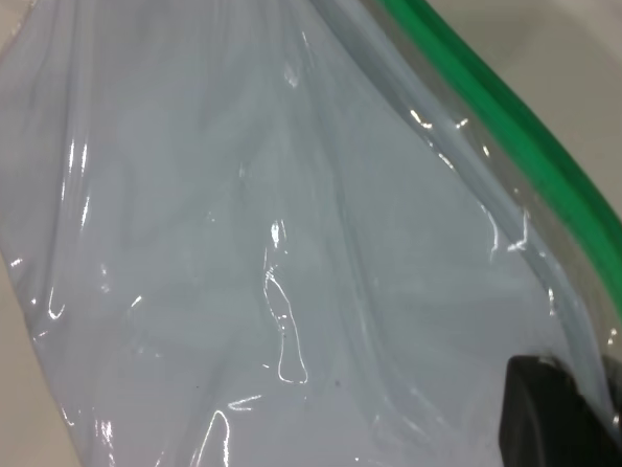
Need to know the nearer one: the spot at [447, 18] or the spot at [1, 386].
the spot at [447, 18]
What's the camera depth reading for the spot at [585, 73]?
about 208 mm
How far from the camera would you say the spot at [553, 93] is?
about 211 mm
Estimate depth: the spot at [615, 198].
about 197 mm
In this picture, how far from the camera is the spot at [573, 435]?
about 97 mm
